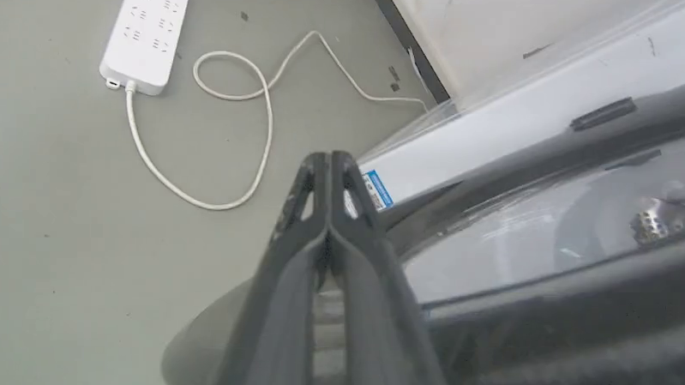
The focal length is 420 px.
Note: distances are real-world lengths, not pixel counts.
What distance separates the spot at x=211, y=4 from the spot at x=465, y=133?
The distance is about 53.8 centimetres.
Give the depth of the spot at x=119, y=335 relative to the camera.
The camera is 52.5 centimetres from the spot at x=119, y=335.
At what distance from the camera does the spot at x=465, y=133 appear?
About 55.3 centimetres.
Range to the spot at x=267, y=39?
81.4 centimetres from the camera.
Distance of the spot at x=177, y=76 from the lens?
Its depth is about 66.9 centimetres.
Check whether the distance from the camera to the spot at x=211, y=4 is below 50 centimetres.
No
